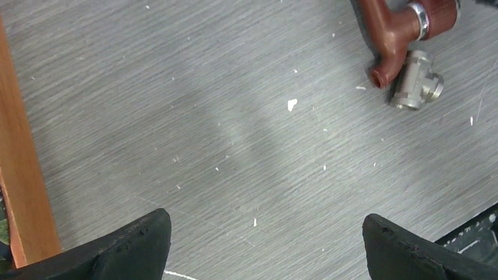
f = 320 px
[request] How far do I shift left or right to line up with the silvery tee fitting located at 421,84 in centimeters?
[reply] The left-right offset of the silvery tee fitting located at 421,84 with respect to the end effector is 12.9 cm to the right.
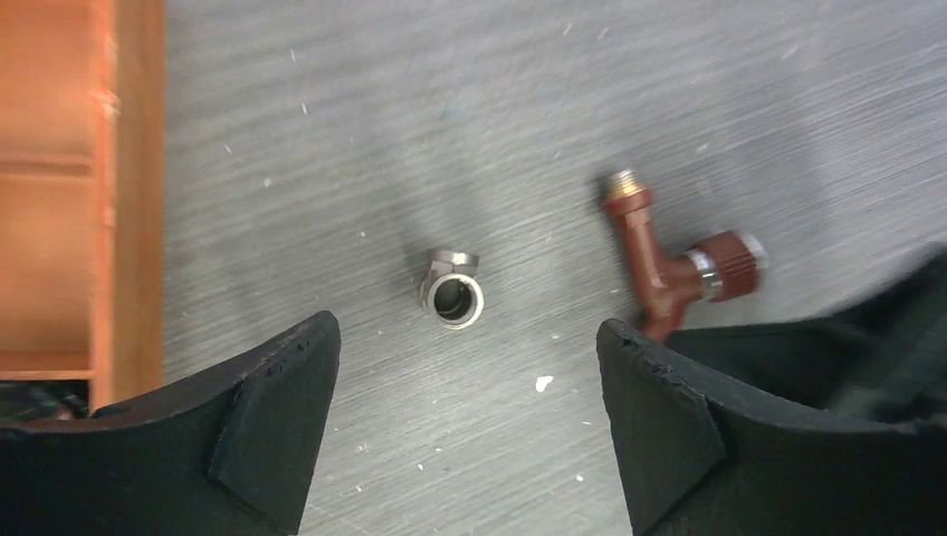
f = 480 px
[request] How far do I shift left or right to line up with the reddish-brown faucet in centimeters?
[reply] The left-right offset of the reddish-brown faucet with respect to the end effector is 13.3 cm to the right.
